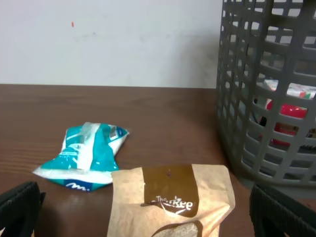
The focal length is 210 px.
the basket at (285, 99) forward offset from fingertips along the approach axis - 4.8in
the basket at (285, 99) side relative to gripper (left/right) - right
